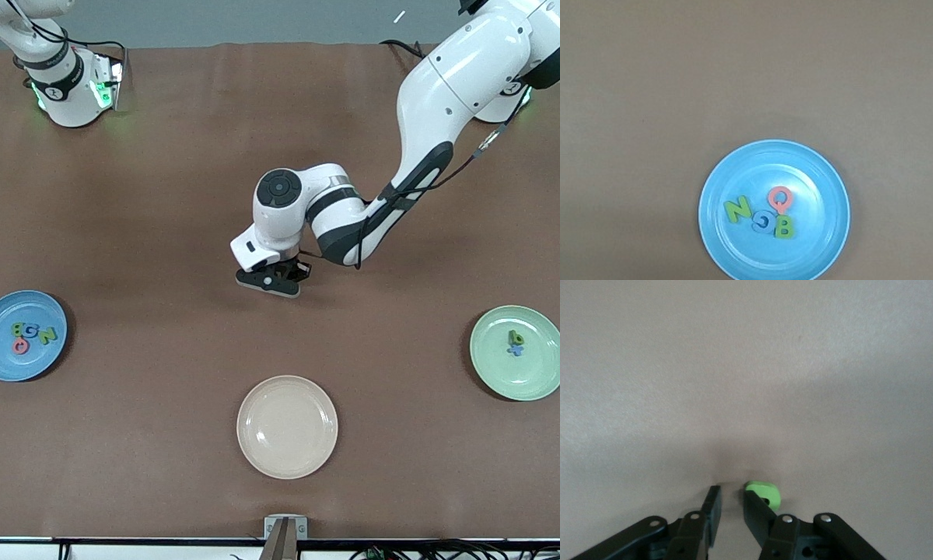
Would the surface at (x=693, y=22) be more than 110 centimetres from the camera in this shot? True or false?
False
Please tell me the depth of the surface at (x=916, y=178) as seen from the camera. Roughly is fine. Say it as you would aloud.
Fifty-six centimetres
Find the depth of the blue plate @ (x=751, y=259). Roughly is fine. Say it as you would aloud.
Fifty-seven centimetres
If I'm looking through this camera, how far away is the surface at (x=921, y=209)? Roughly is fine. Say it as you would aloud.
Fifty-six centimetres
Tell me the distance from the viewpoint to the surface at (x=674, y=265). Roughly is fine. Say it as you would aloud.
Fifty-eight centimetres
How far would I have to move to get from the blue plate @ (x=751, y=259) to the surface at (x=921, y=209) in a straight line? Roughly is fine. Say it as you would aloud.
Twenty-four centimetres
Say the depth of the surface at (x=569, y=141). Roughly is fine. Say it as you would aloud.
Sixty-two centimetres
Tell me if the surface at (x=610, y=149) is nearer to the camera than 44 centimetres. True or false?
False
